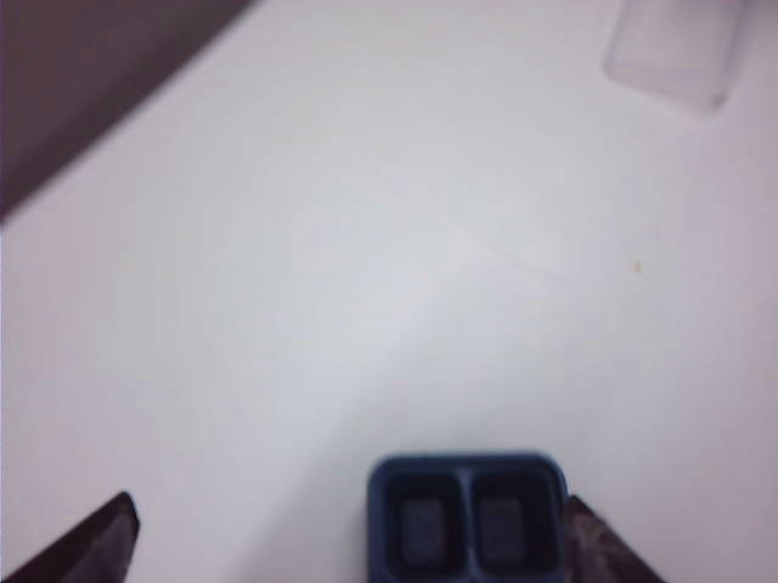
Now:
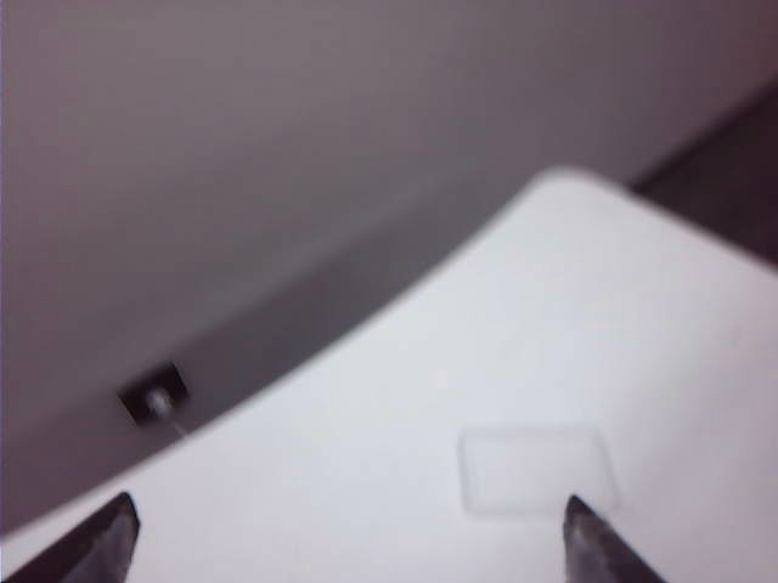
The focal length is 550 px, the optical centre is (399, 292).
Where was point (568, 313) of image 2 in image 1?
out of view
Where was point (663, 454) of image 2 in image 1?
[696, 137]
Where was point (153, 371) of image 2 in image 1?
out of view
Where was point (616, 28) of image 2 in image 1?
out of view
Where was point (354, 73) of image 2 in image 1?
out of view
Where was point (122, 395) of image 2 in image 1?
out of view
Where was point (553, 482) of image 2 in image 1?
[553, 206]
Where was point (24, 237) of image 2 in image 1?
out of view
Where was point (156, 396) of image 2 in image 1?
out of view
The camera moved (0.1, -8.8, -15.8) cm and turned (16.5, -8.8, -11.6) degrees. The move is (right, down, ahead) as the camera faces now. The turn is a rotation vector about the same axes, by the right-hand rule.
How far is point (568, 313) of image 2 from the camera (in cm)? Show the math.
In image 1: out of view, so can't triangulate
Depth: about 52.9 cm
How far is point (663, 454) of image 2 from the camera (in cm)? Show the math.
In image 1: (696, 137)
Lens distortion: small
Corrected for the turn = (696, 137) rotated by (-16.5, 8.8, 11.6) degrees = (818, 367)
Parallax in x = 818 - 663 = 155 px
Pixels from centre = 818 - 399 = 419 px
Depth = (focal length * move right - pixels from centre * move ahead) / parallax = (550 * 0.1 - 419 * (-15.8)) / 155 = (55 - (-6620.2)) / 155 = 6675.2 / 155 = 43.1 cm
